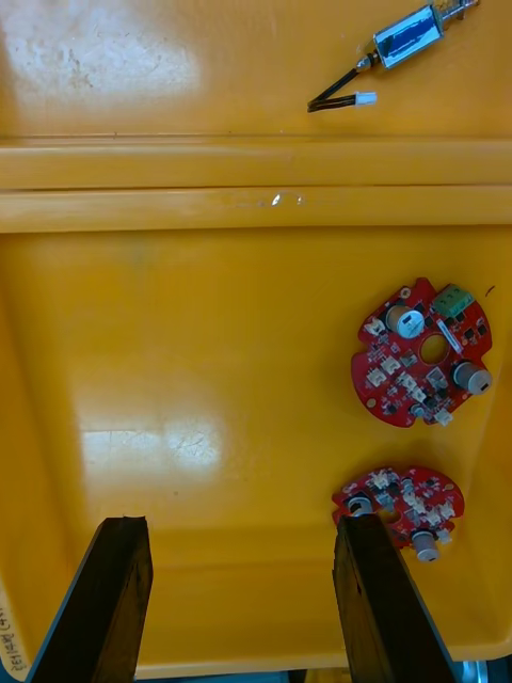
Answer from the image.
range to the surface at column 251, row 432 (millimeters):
278
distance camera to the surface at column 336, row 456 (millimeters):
289
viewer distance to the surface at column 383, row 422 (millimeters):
280
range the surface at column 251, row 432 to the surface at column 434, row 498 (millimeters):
139
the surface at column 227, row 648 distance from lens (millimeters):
278
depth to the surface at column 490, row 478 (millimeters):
287
